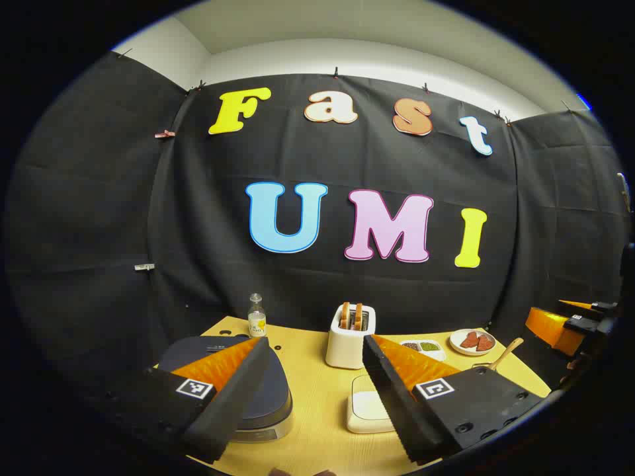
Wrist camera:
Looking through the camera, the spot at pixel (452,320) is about 77 cm away.
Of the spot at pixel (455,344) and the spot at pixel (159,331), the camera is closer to the spot at pixel (455,344).
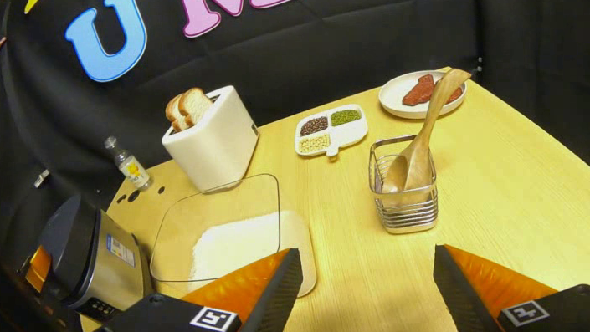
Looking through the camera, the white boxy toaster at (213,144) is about 51 cm away.
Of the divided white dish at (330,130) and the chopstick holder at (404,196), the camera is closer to the chopstick holder.
